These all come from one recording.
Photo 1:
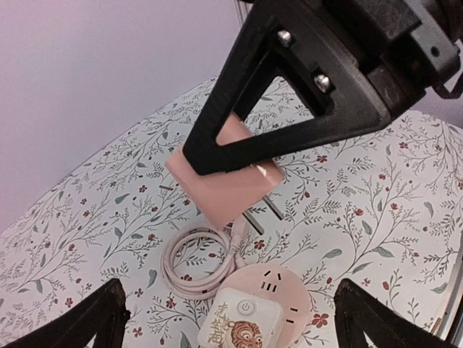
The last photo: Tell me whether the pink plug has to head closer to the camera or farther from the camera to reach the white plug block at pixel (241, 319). Farther.
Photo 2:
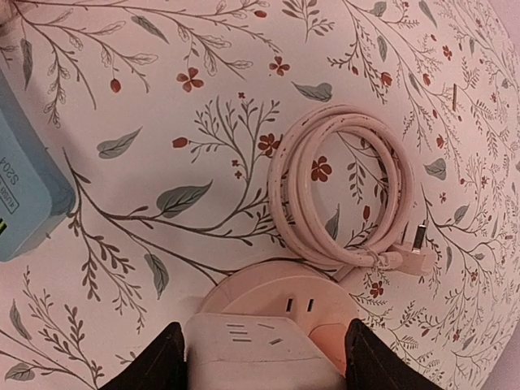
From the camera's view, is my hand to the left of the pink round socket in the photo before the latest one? Yes.
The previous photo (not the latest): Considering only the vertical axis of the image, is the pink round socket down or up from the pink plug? Down.
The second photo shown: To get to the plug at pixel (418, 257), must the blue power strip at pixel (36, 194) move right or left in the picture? Right.
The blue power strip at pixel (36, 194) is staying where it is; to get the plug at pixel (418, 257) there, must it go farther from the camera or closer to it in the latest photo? Closer.
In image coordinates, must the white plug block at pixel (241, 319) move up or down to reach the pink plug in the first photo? Up.
